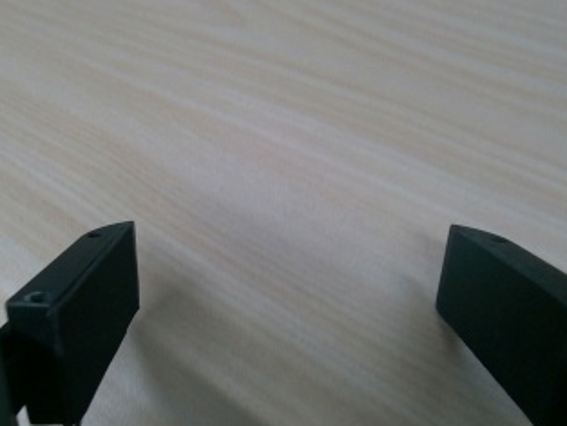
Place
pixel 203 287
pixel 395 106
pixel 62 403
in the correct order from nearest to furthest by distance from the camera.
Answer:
1. pixel 62 403
2. pixel 203 287
3. pixel 395 106

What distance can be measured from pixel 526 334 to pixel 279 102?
0.350ft

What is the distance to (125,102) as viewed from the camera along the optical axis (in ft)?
0.471

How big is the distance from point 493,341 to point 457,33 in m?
0.136

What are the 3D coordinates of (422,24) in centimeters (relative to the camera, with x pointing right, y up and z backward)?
(5.8, 7.9, -17.0)

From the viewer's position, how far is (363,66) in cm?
15.8

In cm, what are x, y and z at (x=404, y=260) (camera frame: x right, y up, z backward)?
(3.6, -1.4, -12.2)

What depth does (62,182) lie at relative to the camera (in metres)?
0.128

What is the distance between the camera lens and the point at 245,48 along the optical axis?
0.159 metres

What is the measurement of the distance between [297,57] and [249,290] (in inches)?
3.80

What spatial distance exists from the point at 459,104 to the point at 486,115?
10 millimetres

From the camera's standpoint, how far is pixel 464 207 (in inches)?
5.16

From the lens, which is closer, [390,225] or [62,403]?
[62,403]

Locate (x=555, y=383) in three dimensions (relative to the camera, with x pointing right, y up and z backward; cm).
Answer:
(4.4, -2.8, -6.7)

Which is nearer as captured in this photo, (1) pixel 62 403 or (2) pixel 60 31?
(1) pixel 62 403

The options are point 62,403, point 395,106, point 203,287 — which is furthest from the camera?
point 395,106

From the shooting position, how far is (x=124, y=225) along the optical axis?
3.40 inches

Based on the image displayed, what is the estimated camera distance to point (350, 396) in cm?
10.4

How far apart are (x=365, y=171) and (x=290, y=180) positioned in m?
0.025

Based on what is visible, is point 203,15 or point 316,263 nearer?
point 316,263

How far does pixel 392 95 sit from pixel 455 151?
3.1 cm

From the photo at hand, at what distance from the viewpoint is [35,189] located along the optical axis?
12.6 cm

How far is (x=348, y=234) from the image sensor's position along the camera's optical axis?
0.124m
